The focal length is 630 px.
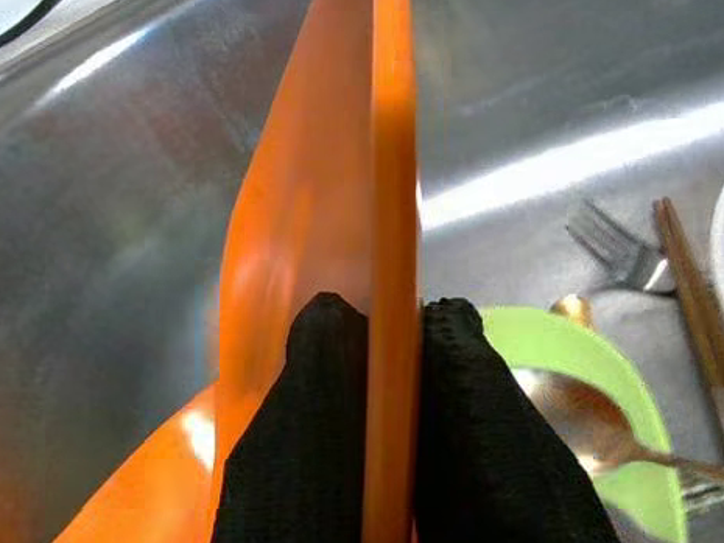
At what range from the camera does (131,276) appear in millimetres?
314

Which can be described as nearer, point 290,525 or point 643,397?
point 290,525

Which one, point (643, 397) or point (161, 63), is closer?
point (643, 397)

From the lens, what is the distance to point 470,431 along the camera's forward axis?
6.6cm

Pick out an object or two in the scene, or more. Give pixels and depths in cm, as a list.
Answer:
- fork (617, 246): 29.8 cm
- green plate (646, 419): 23.3 cm

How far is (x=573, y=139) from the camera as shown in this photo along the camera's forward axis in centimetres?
33.1

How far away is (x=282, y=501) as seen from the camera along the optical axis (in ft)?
0.196

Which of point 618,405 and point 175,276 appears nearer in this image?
point 618,405

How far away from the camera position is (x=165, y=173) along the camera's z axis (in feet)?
1.034

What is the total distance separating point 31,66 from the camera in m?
0.290

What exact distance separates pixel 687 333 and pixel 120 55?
283 millimetres

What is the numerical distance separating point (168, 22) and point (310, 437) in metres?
0.270

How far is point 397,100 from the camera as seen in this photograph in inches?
2.73

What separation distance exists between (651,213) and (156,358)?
25.7 cm

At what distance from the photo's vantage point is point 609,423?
0.757ft

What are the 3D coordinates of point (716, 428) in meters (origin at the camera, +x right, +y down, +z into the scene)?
(0.136, 0.060, 0.239)

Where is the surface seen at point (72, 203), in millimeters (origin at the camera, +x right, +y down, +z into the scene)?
(-138, -33, 291)
